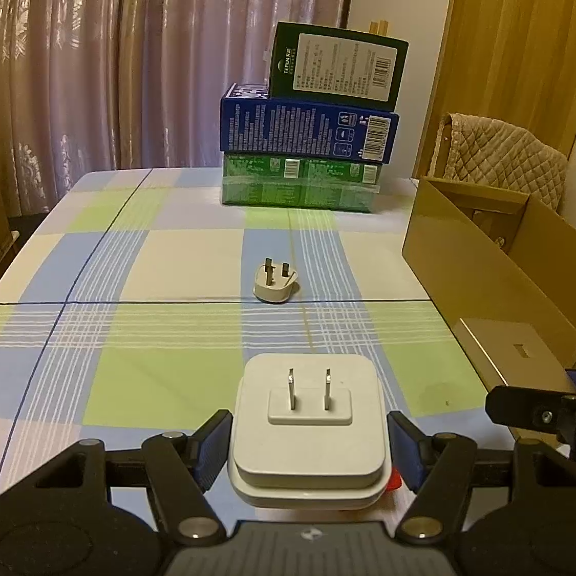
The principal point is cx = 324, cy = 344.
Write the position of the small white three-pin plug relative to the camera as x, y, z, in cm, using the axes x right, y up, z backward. [-4.3, 4.7, -43.4]
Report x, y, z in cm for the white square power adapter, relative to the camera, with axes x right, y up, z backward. [-0.1, -3.5, -13.1]
